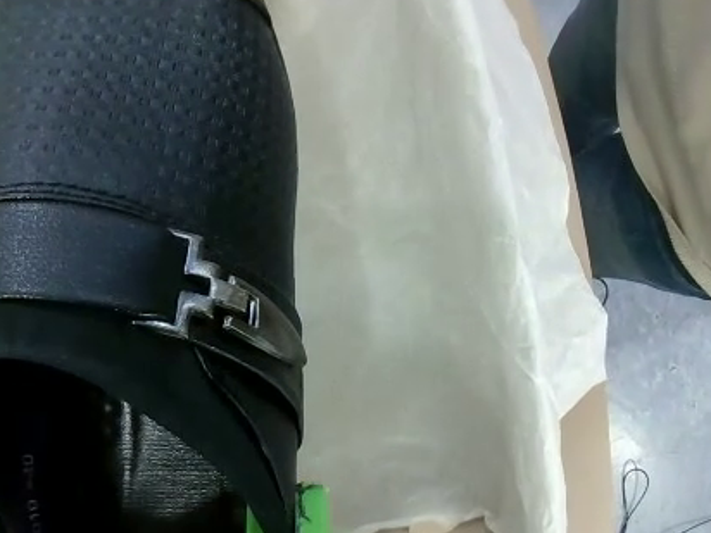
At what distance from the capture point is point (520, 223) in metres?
0.20

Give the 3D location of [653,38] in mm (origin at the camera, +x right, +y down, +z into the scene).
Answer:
(208, -159, 387)

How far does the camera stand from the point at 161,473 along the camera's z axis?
135mm

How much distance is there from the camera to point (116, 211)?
0.11m

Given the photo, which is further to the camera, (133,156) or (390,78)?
(390,78)

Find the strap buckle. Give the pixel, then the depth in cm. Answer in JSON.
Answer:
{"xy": [218, 307], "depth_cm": 11.2}

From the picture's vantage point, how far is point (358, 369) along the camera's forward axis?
0.32 meters

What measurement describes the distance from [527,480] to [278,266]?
5.12 inches

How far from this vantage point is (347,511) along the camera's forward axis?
0.988 ft

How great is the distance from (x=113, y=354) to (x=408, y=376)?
0.776 ft

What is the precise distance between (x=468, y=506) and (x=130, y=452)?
194mm

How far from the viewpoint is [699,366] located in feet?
4.11

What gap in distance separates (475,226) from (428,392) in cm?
14.5

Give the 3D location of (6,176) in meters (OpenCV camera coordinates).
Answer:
(-0.063, -0.018, 0.103)

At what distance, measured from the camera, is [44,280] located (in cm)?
9.5

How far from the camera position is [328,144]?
0.994 ft

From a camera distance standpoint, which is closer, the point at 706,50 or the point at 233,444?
the point at 233,444

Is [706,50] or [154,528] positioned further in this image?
[706,50]
